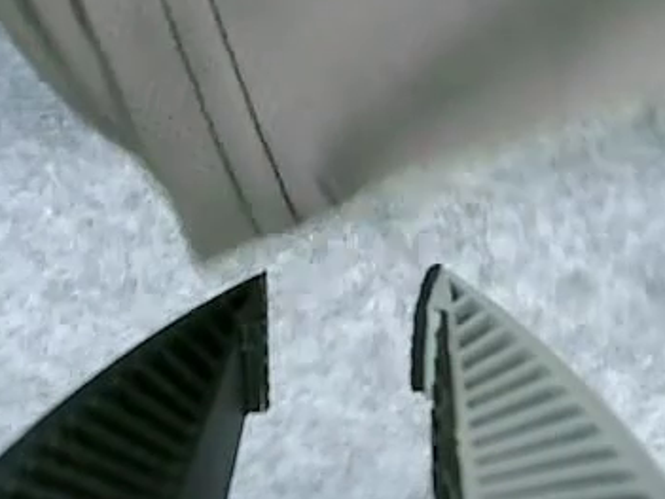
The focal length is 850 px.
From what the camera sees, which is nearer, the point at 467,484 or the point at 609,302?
the point at 467,484

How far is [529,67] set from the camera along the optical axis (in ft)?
0.533

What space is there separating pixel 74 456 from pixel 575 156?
12.2cm

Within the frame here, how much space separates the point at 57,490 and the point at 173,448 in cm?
1.4

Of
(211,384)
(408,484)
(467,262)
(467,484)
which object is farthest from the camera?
(408,484)

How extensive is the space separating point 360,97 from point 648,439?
5.01 inches

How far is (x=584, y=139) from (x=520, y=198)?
1.8cm

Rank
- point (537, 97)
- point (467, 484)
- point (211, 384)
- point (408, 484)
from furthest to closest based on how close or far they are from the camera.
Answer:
1. point (408, 484)
2. point (537, 97)
3. point (211, 384)
4. point (467, 484)

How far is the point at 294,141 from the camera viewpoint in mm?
165

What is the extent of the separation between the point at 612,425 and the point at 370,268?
96 millimetres

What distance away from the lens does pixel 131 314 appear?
0.189 metres

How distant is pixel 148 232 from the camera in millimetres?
176

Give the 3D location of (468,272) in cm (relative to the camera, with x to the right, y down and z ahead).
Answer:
(3.0, 0.5, 19.1)

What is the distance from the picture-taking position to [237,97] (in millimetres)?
158

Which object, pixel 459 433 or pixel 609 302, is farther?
pixel 609 302

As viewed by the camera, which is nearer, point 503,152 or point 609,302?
point 503,152

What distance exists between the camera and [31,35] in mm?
148

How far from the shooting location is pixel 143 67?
152 millimetres

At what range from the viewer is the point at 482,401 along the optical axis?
100 mm

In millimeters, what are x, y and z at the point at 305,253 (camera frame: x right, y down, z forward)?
(-6, 1, 184)

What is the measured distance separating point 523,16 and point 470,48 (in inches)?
0.44

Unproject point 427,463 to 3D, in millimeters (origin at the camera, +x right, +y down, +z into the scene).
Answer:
(24, 55, 226)

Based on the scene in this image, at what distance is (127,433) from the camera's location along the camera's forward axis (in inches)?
3.79
